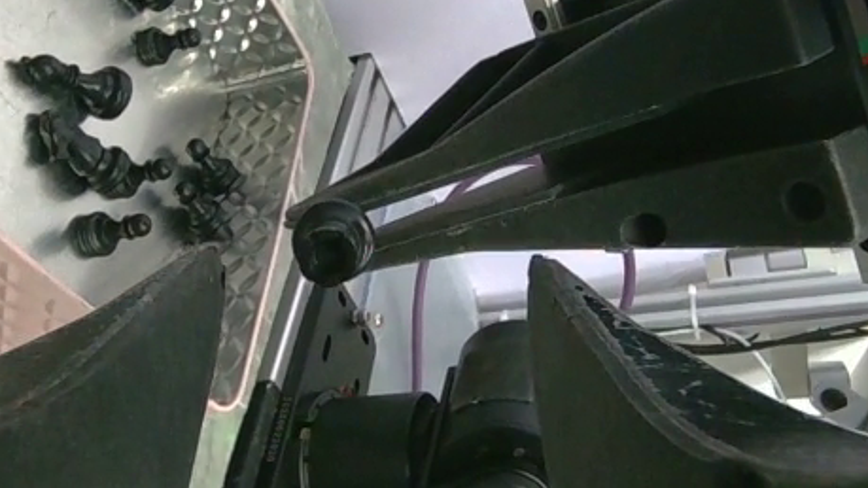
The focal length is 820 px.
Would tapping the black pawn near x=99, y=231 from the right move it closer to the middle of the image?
no

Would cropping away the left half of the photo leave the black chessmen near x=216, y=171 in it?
no

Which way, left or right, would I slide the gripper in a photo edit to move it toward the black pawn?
left

